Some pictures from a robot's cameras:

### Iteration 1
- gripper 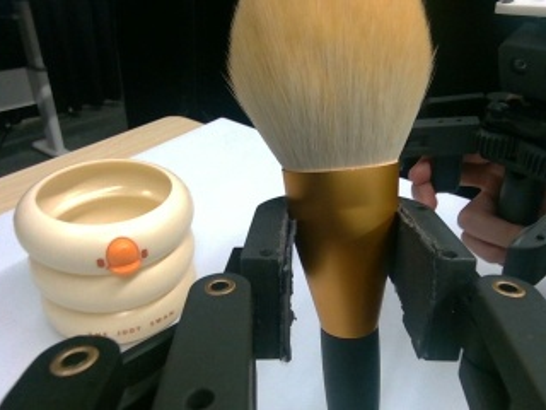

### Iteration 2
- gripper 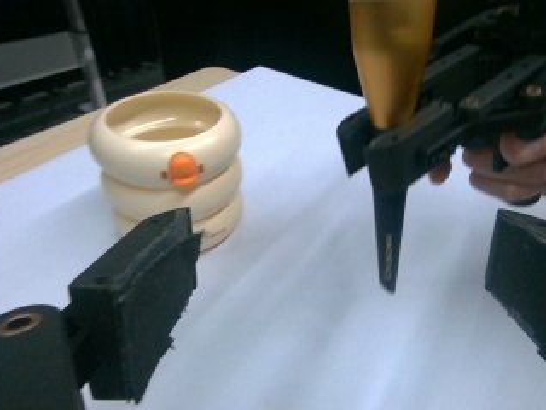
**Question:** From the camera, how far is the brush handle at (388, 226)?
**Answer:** It's about 6.4 inches away.

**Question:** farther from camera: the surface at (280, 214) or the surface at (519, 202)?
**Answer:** The surface at (280, 214) is more distant.

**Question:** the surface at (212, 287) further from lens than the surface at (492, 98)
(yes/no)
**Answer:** Yes.

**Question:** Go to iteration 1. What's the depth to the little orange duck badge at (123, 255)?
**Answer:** Close to 8.5 inches.

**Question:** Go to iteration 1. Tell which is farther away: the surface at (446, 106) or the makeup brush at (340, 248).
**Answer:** The surface at (446, 106), by depth.

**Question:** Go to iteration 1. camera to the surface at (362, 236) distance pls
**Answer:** Somewhere near 3.3 inches.

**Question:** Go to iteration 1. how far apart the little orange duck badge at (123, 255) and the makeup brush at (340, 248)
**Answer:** Roughly 6.5 inches.

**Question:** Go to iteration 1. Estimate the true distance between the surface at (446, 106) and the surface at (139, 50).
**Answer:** About 56.2 inches.

